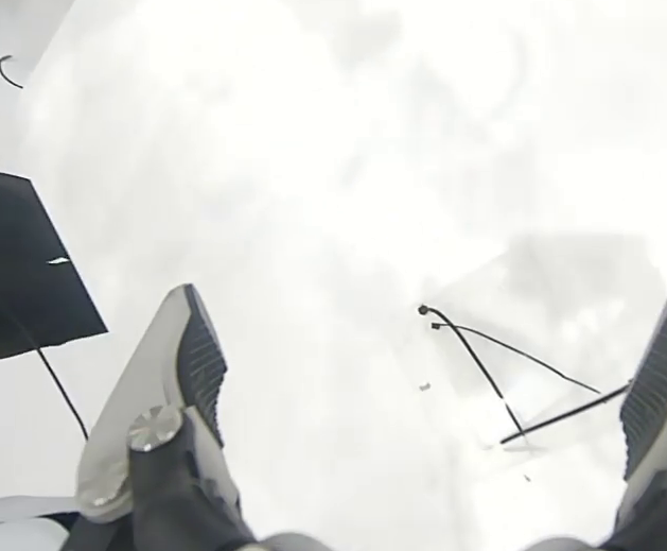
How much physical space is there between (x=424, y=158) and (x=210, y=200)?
17.7cm

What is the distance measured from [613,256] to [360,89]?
189 mm

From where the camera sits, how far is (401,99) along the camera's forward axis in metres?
0.29

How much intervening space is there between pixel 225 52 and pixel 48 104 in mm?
222

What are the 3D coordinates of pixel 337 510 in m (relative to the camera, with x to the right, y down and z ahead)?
(0.007, 0.149, 0.313)

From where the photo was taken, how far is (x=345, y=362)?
311 millimetres

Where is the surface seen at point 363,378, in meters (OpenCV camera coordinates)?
(0.022, 0.064, 0.303)

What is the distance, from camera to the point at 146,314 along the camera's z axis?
41.9 centimetres

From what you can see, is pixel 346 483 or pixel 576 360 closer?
pixel 576 360

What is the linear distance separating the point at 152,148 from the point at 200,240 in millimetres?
96

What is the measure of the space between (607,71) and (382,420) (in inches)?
9.39

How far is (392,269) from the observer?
29.2 centimetres

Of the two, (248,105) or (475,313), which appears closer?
(475,313)

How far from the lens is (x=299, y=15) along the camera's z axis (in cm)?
33.4

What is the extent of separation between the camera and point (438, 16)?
0.27 m

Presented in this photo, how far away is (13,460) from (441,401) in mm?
1963

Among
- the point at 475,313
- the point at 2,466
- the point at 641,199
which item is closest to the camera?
the point at 641,199

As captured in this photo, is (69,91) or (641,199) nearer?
(641,199)

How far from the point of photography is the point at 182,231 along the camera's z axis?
397 mm

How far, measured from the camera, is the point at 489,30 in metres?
0.26

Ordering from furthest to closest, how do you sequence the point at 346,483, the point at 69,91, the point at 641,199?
the point at 69,91
the point at 346,483
the point at 641,199

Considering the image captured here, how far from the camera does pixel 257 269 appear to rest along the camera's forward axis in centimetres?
35.4

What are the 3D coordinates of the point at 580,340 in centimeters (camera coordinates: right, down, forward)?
(13.1, 3.4, 22.9)
